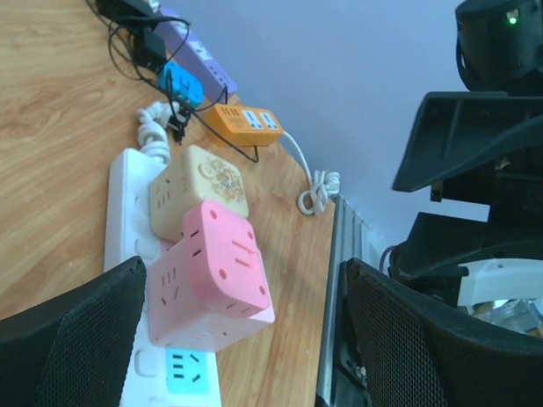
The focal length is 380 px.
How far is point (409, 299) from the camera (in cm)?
9.9
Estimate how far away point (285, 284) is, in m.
0.45
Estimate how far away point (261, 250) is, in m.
0.45
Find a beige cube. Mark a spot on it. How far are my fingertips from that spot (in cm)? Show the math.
Where the fingertips would meet: at (243, 262), depth ≈ 14.9 cm
Beige cube: at (205, 189), depth ≈ 27.3 cm
Ahead = object depth − fingertip depth = 27.3 − 14.9 = 12.4 cm
Right of the fingertips ≈ -2.8 cm
Down from the fingertips ≈ -3.7 cm
Straight-line distance = √(ahead² + right² + down²) = √(12.4² + (-2.8)² + (-3.7)²) = 13.2 cm
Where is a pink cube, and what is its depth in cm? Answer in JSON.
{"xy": [213, 272], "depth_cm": 19.6}
